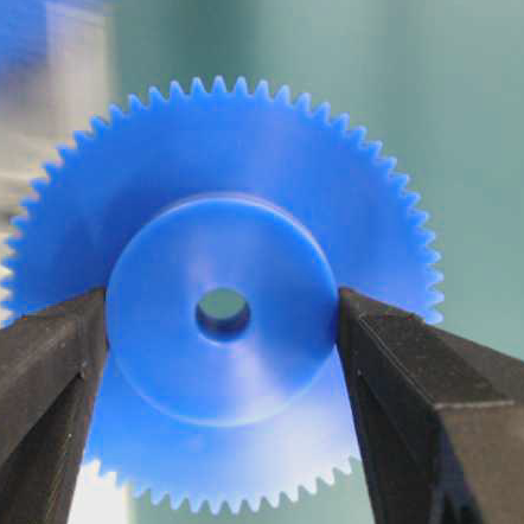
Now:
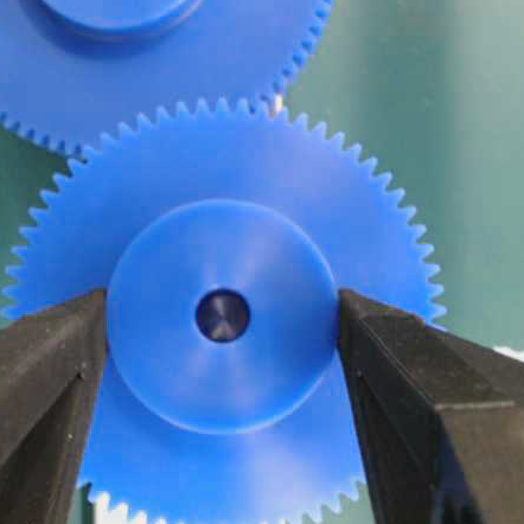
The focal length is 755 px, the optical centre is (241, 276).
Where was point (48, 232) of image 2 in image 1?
moved
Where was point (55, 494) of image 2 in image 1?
on the gripper
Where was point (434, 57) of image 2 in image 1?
[236, 29]
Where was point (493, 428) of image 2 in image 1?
on the gripper
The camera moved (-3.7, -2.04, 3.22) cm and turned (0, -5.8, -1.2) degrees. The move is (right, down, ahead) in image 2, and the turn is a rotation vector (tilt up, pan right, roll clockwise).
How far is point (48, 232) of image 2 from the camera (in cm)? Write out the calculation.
Match in image 1: it moved, so can't triangulate
Depth ~ 17.2 cm
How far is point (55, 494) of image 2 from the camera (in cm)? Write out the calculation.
Match in image 1: it moves with the camera, so can't triangulate
Depth ~ 13.0 cm
